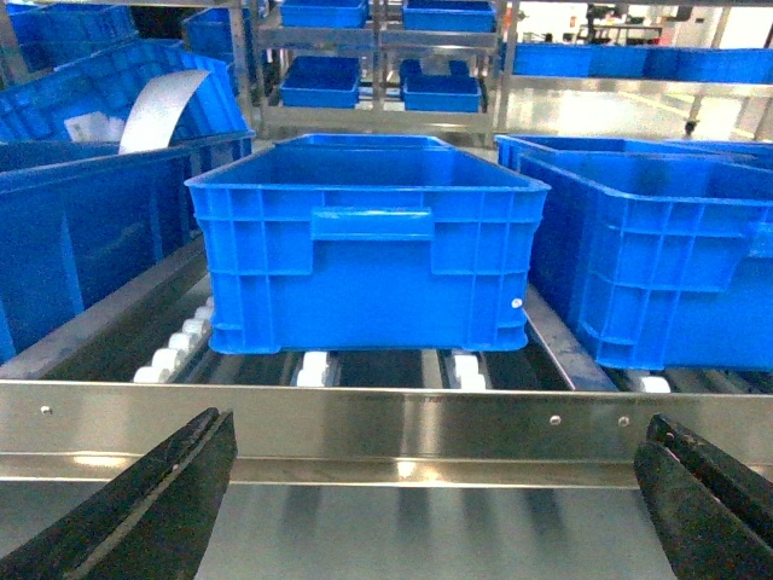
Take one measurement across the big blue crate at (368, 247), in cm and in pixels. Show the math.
Physical span ≈ 28.8 cm
Edges: (206, 250), (529, 246)
Apparent span = √((529 - 206)² + (250 - 246)²) = 323 px
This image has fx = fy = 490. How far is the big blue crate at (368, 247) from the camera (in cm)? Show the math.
Depth = focal length × physical span / apparent span = 490 × 28.8 / 323 = 43.7 cm
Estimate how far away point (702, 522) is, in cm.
8.0
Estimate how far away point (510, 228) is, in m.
0.43
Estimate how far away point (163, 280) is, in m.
0.61
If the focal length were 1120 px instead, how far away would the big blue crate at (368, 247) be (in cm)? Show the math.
Depth = focal length × physical span / apparent span = 1120 × 28.8 / 323 = 99.9 cm
